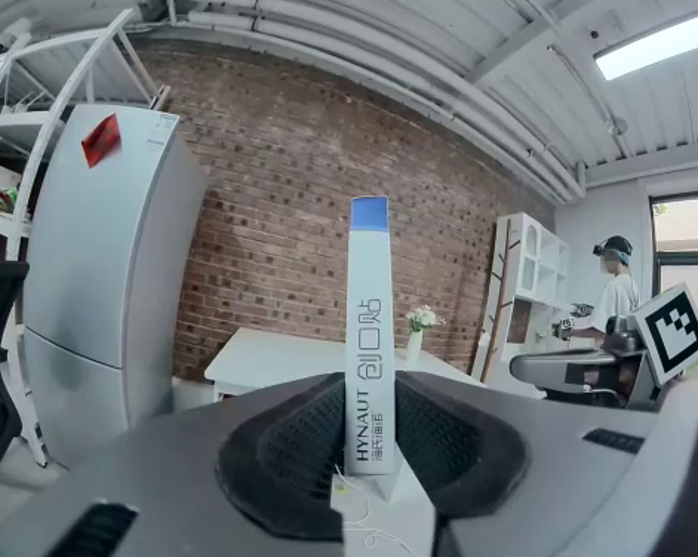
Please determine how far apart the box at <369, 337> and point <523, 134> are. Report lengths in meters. 2.23 m
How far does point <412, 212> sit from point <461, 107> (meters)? 0.95 m
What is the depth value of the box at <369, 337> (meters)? 0.11 m
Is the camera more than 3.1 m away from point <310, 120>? no
